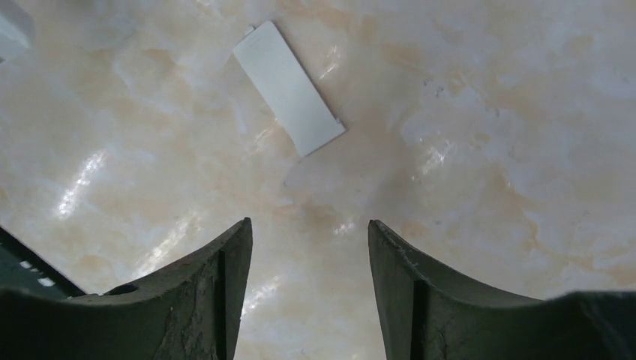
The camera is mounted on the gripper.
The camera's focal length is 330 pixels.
In the photo, the white cover plate @ (289,88) is found to the left of the gripper.
The gripper's remaining advance to be level with the white cover plate @ (289,88) is 5.6 centimeters.
